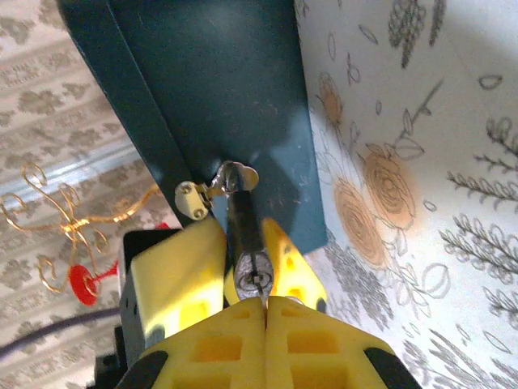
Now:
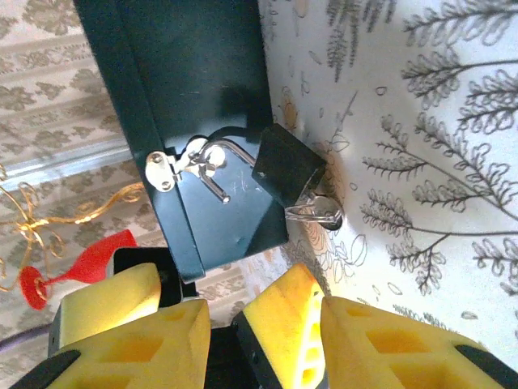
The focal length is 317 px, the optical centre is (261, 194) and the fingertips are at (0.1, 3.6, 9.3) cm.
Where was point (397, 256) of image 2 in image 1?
[505, 307]
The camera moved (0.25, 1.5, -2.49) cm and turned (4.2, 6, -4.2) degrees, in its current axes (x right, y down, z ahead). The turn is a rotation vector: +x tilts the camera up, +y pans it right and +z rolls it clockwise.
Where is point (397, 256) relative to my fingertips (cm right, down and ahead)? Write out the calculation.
Same point in image 1: (505, 307)
Lens distortion: small
Without the rotation = (505, 307) rotated by (-4.2, -6, 4.2) degrees = (453, 341)
Parallax in y = 341 - 256 = 85 px
Pixels from centre = 341 - 194 = 147 px
Depth = (focal length * move down - pixels from centre * move ahead) / parallax = (317 * 1.5 - 147 * (-2.49)) / 85 = (475.5 - (-366.03)) / 85 = 841.53 / 85 = 9.9 cm
Right of the camera = (x - centre x) * depth / focal length = (397 - 261) * 9.9 / 317 = 4.2 cm
Down from the camera = (y - centre y) * depth / focal length = (256 - 194) * 9.9 / 317 = 1.9 cm
From the fingertips = (right, down, depth) - fingertips = (4.2, 1.9, 9.9) - (0.1, 3.6, 9.3) = (4.1, -1.7, 0.6) cm
Between the fingers? maybe
